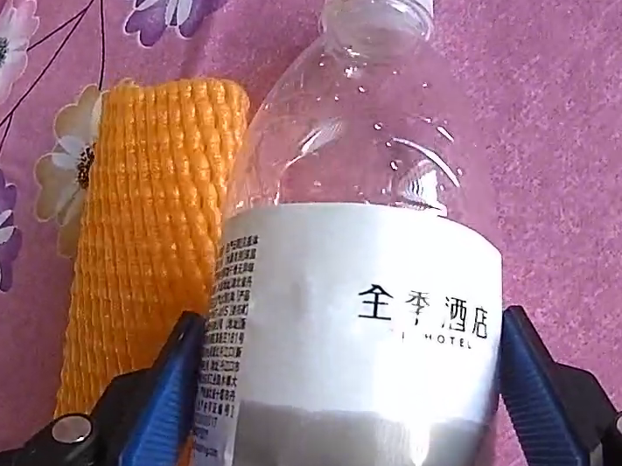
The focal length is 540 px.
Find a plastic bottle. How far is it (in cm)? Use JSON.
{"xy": [346, 377], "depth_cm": 8.6}
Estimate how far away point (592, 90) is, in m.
0.145
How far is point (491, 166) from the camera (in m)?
0.150
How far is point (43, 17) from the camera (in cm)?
23.8
